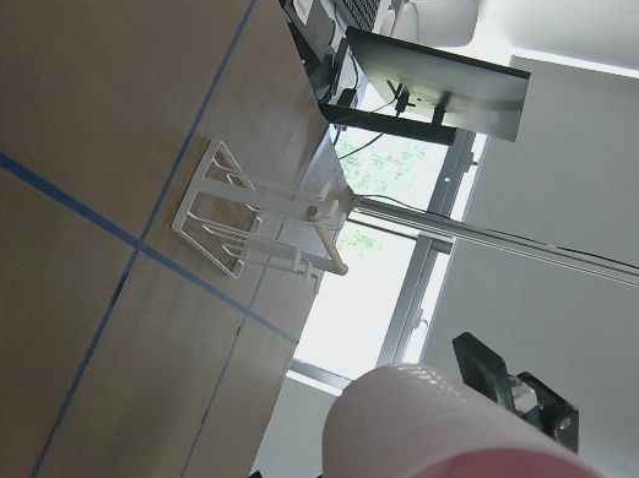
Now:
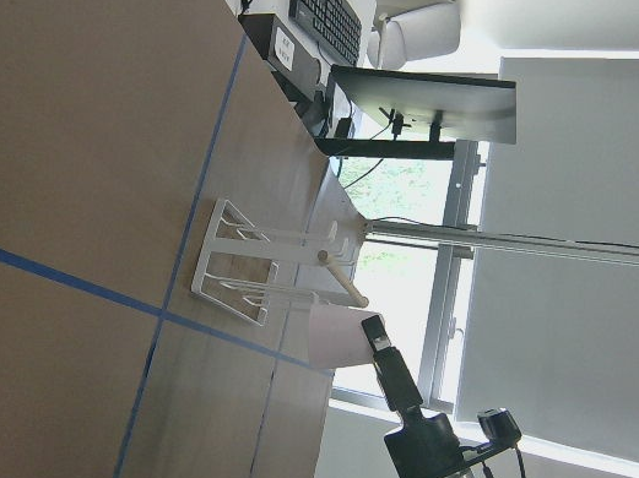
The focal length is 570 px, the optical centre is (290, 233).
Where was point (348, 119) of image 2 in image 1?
[353, 90]
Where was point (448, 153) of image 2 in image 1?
[447, 139]
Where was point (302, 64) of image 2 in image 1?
[317, 21]
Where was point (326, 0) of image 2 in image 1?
out of view
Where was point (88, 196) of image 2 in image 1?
[81, 106]
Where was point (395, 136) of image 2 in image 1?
[398, 113]
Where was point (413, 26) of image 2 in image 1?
[430, 11]
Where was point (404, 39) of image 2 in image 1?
[418, 23]
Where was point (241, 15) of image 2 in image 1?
out of view
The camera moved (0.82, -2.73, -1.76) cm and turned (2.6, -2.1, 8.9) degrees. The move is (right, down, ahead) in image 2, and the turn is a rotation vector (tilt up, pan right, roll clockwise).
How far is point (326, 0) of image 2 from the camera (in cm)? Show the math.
Same point in image 1: out of view, so can't triangulate
Depth ≈ 129.0 cm
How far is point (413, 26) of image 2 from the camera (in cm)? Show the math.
Same point in image 1: (430, 11)
Lens distortion: small
Corrected for the turn = (430, 11) rotated by (-2.6, 2.1, -8.9) degrees = (416, 18)
Shift in y = 18 − 26 = -8 px, too small to triangulate
Depth ≈ 244.3 cm
